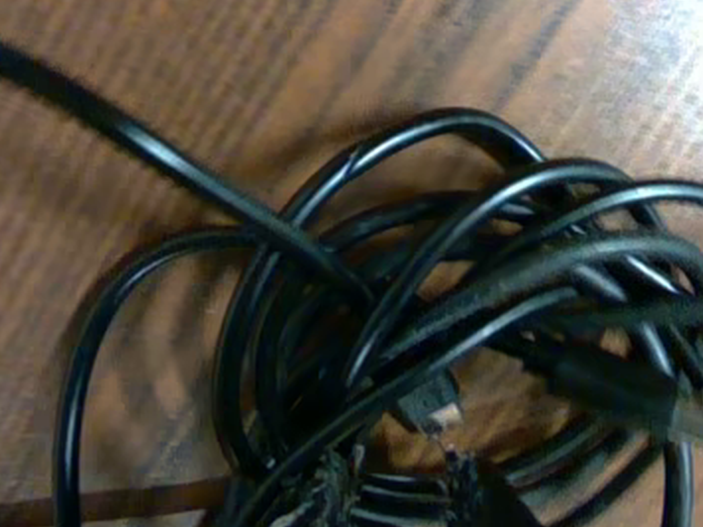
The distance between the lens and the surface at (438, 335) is 9.5 centimeters.
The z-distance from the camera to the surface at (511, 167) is 9.6 centimeters.
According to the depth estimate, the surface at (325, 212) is 9.7 centimeters from the camera.
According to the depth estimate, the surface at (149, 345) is 10.2 centimeters from the camera.
